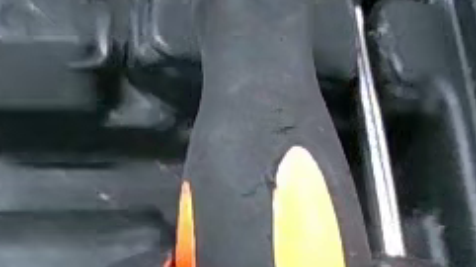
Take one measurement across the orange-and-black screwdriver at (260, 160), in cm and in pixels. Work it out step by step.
True span: about 1.9 cm
Edges: (186, 165), (344, 156)
Span in the image = sqrt((344 - 186)^2 + (165 - 156)^2) = 158 px
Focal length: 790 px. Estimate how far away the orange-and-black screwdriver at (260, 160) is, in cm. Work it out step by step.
Depth = focal length * true span / span in the image = 790 * 1.9 / 158 = 9.5 cm
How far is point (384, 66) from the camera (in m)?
0.137
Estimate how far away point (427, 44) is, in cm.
13.9
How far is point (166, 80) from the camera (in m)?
0.129
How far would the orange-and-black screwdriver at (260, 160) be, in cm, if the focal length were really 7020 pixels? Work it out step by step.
Depth = focal length * true span / span in the image = 7020 * 1.9 / 158 = 84.4 cm
